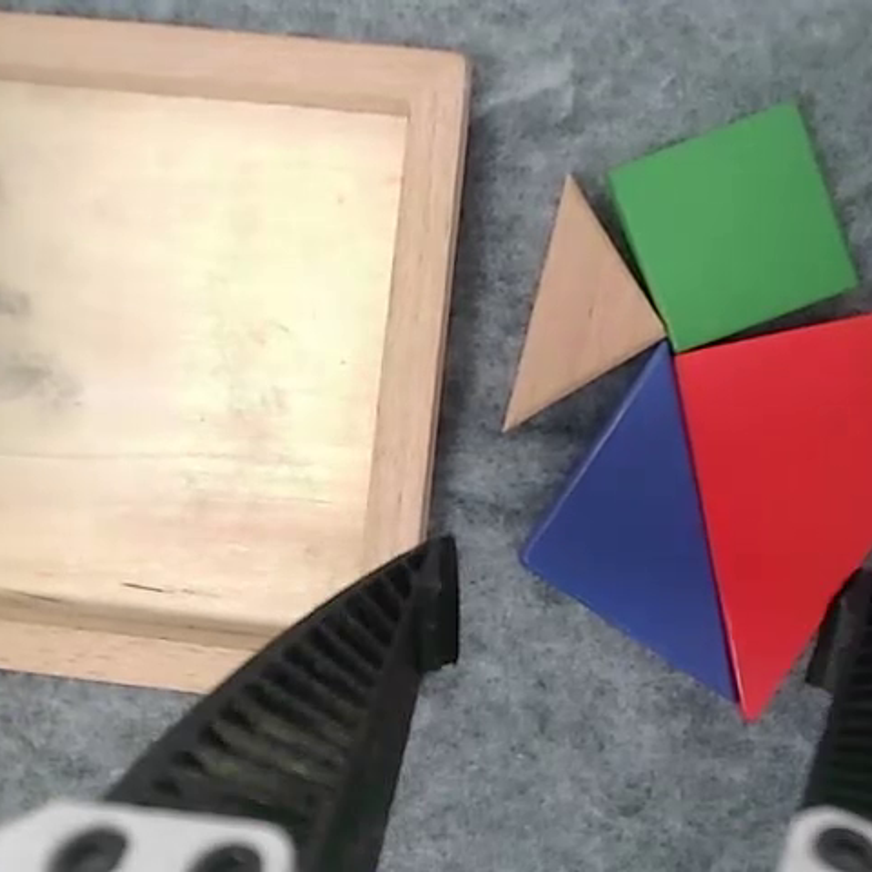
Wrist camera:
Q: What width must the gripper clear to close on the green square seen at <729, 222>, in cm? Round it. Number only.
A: 4
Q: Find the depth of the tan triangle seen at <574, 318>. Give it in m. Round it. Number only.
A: 0.15
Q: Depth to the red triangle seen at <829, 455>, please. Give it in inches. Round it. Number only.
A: 6
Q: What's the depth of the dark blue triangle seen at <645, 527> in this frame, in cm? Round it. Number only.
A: 15
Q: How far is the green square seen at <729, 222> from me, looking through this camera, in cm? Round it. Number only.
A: 15
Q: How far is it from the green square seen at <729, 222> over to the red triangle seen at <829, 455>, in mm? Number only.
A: 46
